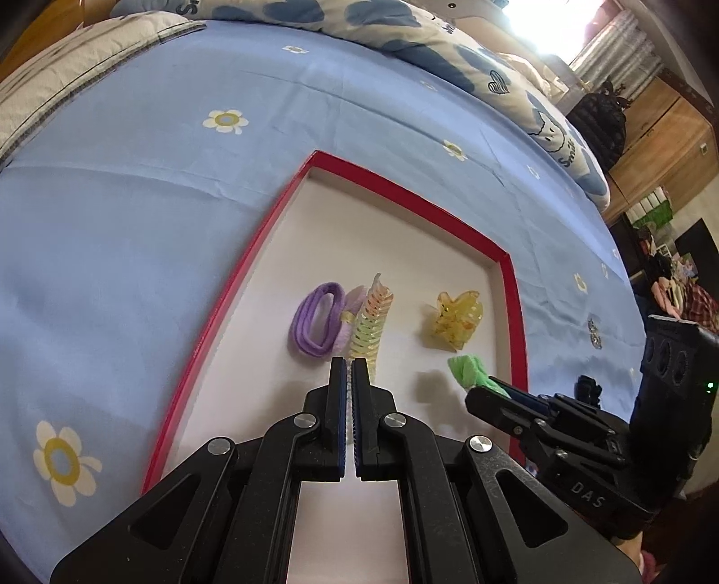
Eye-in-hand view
Q1. Calculate the distance from the surface at x=279, y=272 to the blue flowered bedsheet at x=135, y=225. Round it.
A1. about 11 cm

Q2. What's the distance to the surface at x=398, y=211 from the camera position? Round it.
A2. about 24 cm

Q3. what's the real distance the surface at x=483, y=180 to the surface at x=240, y=294
Round it.
A3. about 37 cm

